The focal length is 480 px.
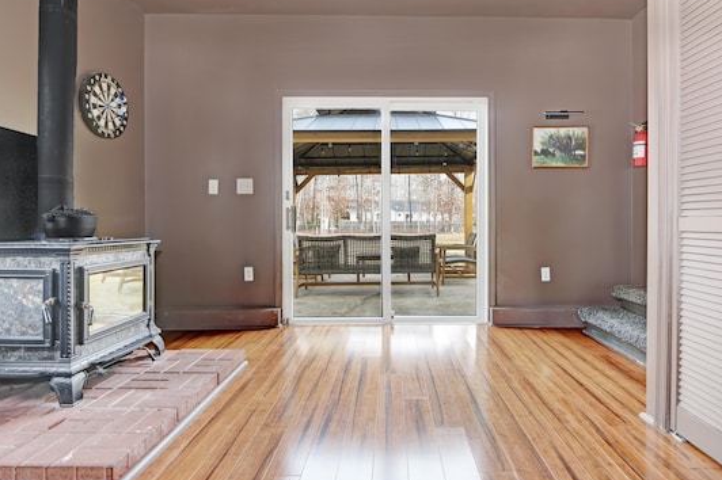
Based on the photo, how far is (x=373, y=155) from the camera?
4454 millimetres

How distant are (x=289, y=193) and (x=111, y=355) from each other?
2184 mm

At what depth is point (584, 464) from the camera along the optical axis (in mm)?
1862

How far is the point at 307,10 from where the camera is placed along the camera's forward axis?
412cm

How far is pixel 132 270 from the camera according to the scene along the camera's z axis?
2.85m

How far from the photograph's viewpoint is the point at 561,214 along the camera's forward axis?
14.0 ft

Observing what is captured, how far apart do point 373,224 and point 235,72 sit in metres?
1.83

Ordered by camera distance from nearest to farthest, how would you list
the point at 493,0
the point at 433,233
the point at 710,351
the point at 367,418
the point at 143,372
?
the point at 710,351, the point at 367,418, the point at 143,372, the point at 493,0, the point at 433,233

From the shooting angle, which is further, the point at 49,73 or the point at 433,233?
the point at 433,233

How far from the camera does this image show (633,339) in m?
3.20

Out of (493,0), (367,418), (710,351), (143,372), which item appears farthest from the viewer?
(493,0)

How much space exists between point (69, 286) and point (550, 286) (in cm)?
365

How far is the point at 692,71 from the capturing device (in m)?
1.97

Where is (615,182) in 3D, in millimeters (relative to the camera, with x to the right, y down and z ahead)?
(2296, -520, 4228)

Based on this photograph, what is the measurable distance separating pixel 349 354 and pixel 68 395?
5.53 ft

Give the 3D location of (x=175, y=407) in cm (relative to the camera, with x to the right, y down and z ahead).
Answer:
(-84, 76, 228)

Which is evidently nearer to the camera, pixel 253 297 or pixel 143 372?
pixel 143 372

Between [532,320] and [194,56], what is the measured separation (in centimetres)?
380

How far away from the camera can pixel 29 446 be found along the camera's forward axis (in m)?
1.93

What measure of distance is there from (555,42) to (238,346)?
3741 mm

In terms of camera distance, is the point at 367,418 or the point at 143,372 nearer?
the point at 367,418

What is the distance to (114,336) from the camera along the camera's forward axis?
2651 mm

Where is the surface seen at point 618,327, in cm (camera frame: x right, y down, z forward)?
(187, 64, 344)
